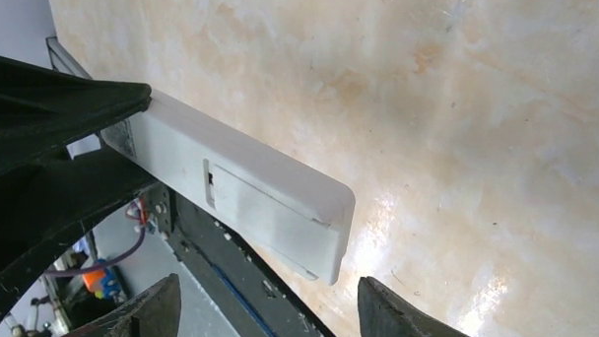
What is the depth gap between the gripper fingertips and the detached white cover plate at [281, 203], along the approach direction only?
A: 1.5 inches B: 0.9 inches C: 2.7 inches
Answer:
B
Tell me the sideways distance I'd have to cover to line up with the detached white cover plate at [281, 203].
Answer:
0.2 inches right
